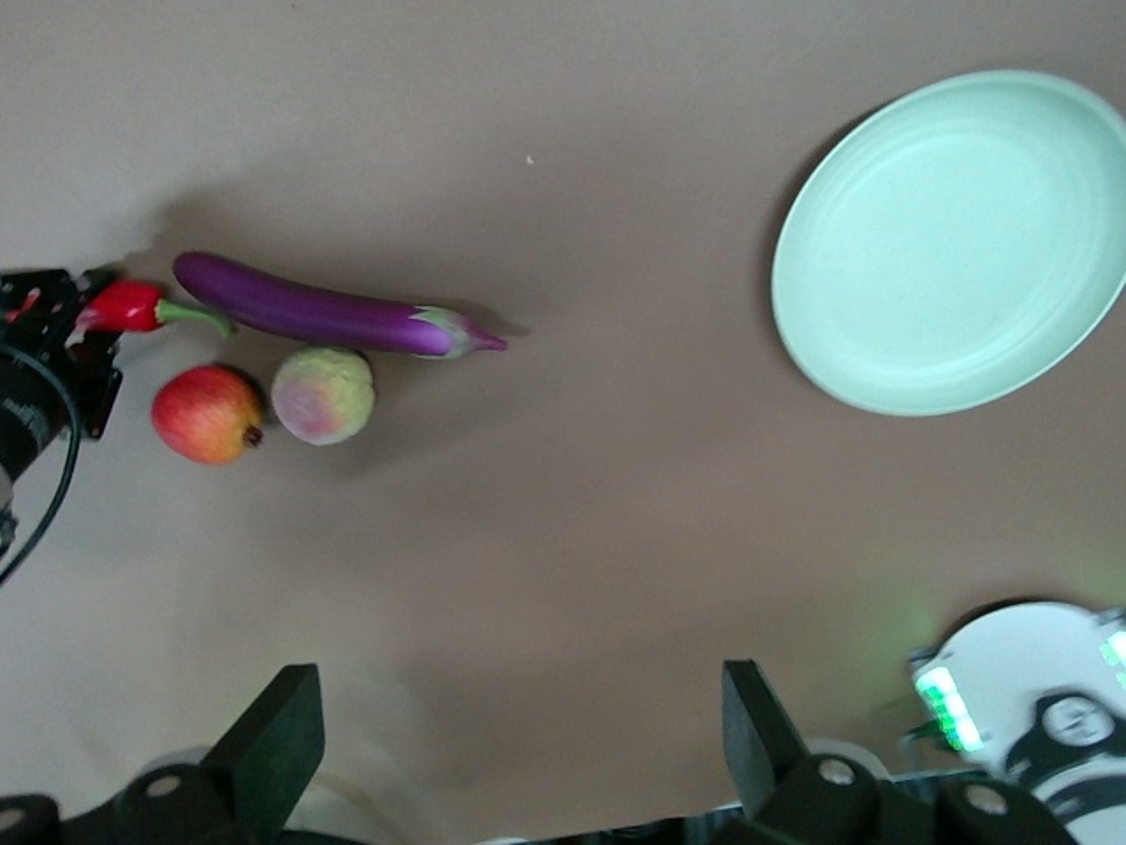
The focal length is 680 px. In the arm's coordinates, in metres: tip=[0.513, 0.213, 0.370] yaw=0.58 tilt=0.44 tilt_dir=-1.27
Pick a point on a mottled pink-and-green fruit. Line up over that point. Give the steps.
Mottled pink-and-green fruit: at (322, 395)
Where the gripper would land: (612, 244)
Error right in the picture ≈ -0.205 m
Error up in the picture ≈ -0.098 m
Picture right, in the arm's axes = (cos(yaw), sin(yaw)) = (cos(0.58), sin(0.58)) = (0.836, 0.548)
Picture up, in the arm's axes = (-sin(yaw), cos(yaw)) = (-0.548, 0.836)
Move = error right · picture right + error up · picture up = -0.205 · (0.836, 0.548) + (-0.098) · (-0.548, 0.836) = (-0.118, -0.194) m
Goal = tip + move = (0.513, 0.213) + (-0.118, -0.194) = (0.395, 0.019) m
Distance to move = √((-0.118)² + (-0.194)²) = 0.227 m
Lined up before the move (within 0.02 m)? 0.227 ≥ 0.02, so no
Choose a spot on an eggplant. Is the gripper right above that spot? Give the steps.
Eggplant: at (259, 300)
Where the gripper would land: (612, 244)
Error right in the picture ≈ -0.250 m
Error up in the picture ≈ -0.035 m
Picture right, in the arm's axes = (cos(yaw), sin(yaw)) = (cos(0.58), sin(0.58)) = (0.836, 0.548)
Picture up, in the arm's axes = (-sin(yaw), cos(yaw)) = (-0.548, 0.836)
Move = error right · picture right + error up · picture up = -0.250 · (0.836, 0.548) + (-0.035) · (-0.548, 0.836) = (-0.190, -0.166) m
Goal = tip + move = (0.513, 0.213) + (-0.190, -0.166) = (0.323, 0.047) m
Distance to move = √((-0.190)² + (-0.166)²) = 0.252 m
Lined up (within 0.02 m)? 0.252 ≥ 0.02, so no
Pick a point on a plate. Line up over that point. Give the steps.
Plate: at (952, 250)
Where the gripper would land: (612, 244)
Error right in the picture ≈ 0.227 m
Error up in the picture ≈ 0.004 m
Picture right, in the arm's axes = (cos(yaw), sin(yaw)) = (cos(0.58), sin(0.58)) = (0.836, 0.548)
Picture up, in the arm's axes = (-sin(yaw), cos(yaw)) = (-0.548, 0.836)
Move = error right · picture right + error up · picture up = 0.227 · (0.836, 0.548) + 0.004 · (-0.548, 0.836) = (0.188, 0.128) m
Goal = tip + move = (0.513, 0.213) + (0.188, 0.128) = (0.701, 0.341) m
Distance to move = √(0.188² + 0.128²) = 0.227 m
Lined up before the move (within 0.02 m)? 0.227 ≥ 0.02, so no
